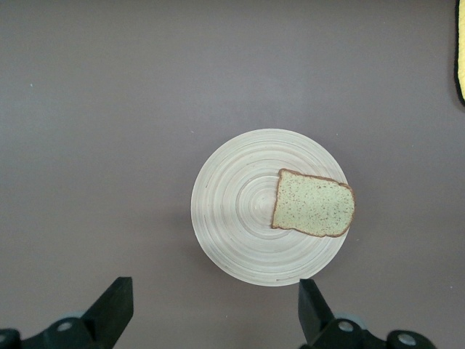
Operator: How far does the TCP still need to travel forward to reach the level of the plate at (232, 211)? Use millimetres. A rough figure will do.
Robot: ~386 mm
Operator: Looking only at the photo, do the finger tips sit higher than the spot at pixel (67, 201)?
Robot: no
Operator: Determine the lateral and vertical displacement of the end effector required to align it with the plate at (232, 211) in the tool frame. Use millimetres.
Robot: right by 6 mm / down by 37 mm
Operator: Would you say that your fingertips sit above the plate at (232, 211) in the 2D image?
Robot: no
